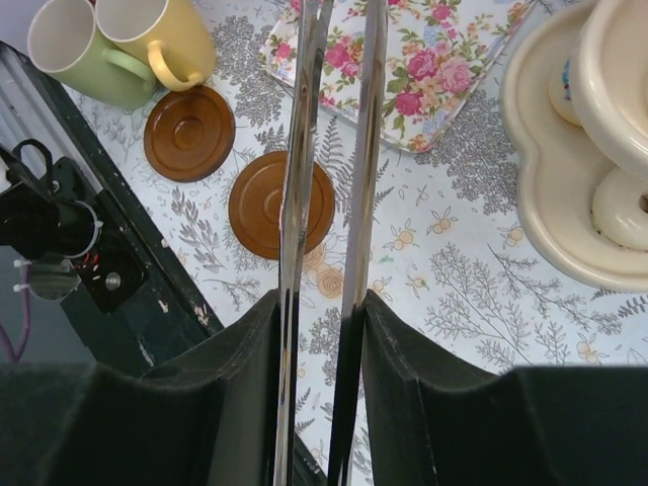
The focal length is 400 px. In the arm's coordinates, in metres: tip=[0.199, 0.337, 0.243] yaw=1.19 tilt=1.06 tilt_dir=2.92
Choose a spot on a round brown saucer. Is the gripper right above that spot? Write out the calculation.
Round brown saucer: pixel (189, 129)
Going straight down, the gripper lands at: (388, 308)
Offset right in the picture ≈ -0.212 m
Offset up in the picture ≈ 0.195 m
Picture right, in the arm's axes = (cos(yaw), sin(yaw)) = (cos(1.19), sin(1.19)) = (0.372, 0.928)
Picture up, in the arm's axes = (-sin(yaw), cos(yaw)) = (-0.928, 0.372)
Move = offset right * picture right + offset up * picture up = -0.212 * (0.372, 0.928) + 0.195 * (-0.928, 0.372) = (-0.260, -0.124) m
Goal = tip + move = (0.199, 0.337) + (-0.260, -0.124) = (-0.061, 0.213) m
Length of the move = sqrt((-0.260)^2 + (-0.124)^2) = 0.288 m
Lined up (within 0.02 m)? 0.288 >= 0.02, so no
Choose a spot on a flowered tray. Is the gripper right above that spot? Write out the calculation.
Flowered tray: pixel (443, 43)
Going straight down, the gripper lands at: (388, 308)
Offset right in the picture ≈ 0.060 m
Offset up in the picture ≈ 0.252 m
Picture right, in the arm's axes = (cos(yaw), sin(yaw)) = (cos(1.19), sin(1.19)) = (0.372, 0.928)
Picture up, in the arm's axes = (-sin(yaw), cos(yaw)) = (-0.928, 0.372)
Move = offset right * picture right + offset up * picture up = 0.060 * (0.372, 0.928) + 0.252 * (-0.928, 0.372) = (-0.212, 0.149) m
Goal = tip + move = (0.199, 0.337) + (-0.212, 0.149) = (-0.013, 0.486) m
Length of the move = sqrt((-0.212)^2 + 0.149^2) = 0.259 m
Lined up (within 0.02 m)? 0.259 >= 0.02, so no
